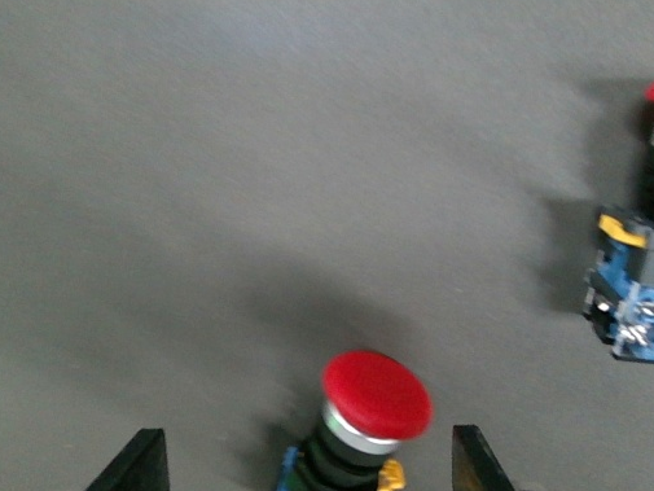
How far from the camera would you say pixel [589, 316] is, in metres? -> 0.156
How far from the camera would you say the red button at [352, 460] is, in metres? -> 0.167
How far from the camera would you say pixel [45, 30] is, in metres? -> 0.167
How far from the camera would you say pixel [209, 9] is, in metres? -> 0.158
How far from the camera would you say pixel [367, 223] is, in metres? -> 0.169
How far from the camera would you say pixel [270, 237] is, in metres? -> 0.175
